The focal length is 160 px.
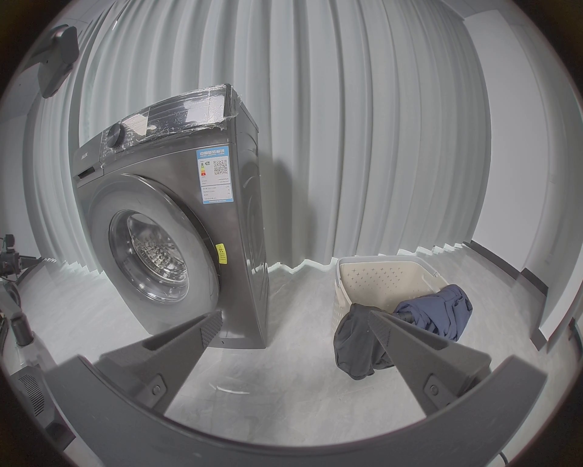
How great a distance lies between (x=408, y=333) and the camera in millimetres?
62

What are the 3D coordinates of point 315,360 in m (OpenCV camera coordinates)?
(0.092, 0.503, 0.518)

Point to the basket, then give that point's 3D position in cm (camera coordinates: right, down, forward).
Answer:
(382, 283), at (39.0, 21.5, 60.4)

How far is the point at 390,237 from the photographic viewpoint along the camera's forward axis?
1.092 metres

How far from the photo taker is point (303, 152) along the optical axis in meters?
0.816

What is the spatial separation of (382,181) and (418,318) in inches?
33.07

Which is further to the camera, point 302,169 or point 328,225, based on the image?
point 328,225

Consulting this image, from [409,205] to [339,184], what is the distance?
0.559 meters

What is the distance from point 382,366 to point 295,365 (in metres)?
0.318

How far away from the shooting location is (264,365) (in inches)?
19.59

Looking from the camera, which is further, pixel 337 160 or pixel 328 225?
pixel 328 225

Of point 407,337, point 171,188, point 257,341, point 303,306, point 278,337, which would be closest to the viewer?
point 407,337

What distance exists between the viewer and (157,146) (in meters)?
0.239

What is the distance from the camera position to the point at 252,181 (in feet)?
1.578

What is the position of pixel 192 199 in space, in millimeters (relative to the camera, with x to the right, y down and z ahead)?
(-209, -71, 298)

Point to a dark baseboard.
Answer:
[503, 268]

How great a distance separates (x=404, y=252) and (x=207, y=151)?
1501 millimetres

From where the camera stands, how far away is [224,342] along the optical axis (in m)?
0.521

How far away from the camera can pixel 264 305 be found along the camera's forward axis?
628 millimetres
